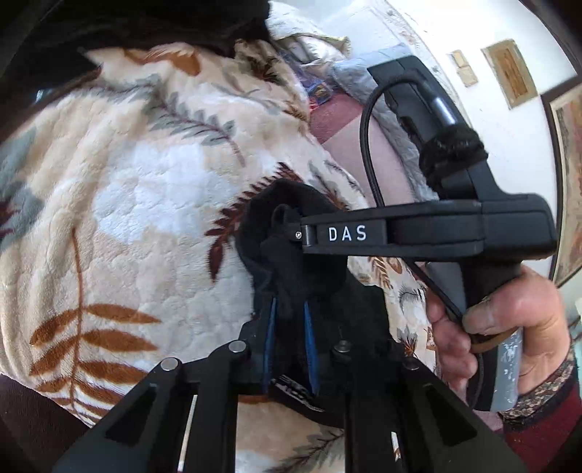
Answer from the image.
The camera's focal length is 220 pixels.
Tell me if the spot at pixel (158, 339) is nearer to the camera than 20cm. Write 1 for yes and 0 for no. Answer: 1
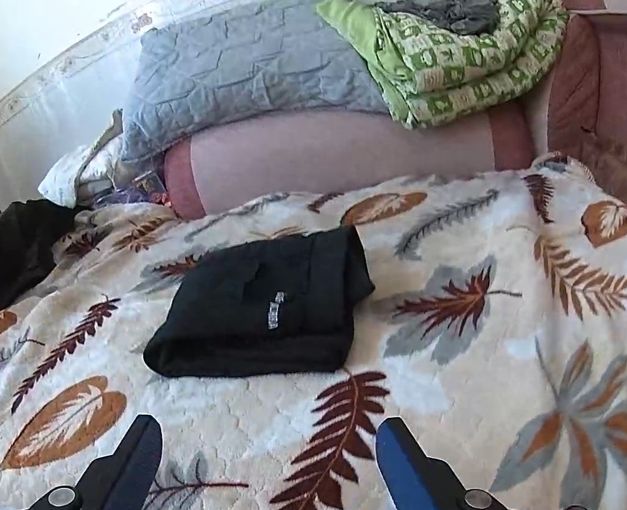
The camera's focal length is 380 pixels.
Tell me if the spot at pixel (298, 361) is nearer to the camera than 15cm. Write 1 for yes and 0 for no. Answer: 0
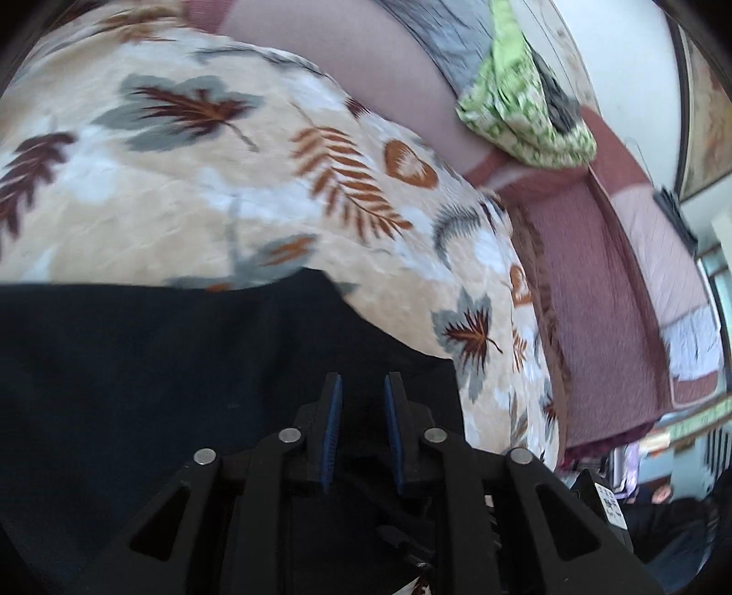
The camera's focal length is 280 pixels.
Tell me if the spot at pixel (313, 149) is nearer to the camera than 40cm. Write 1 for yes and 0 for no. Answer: 1
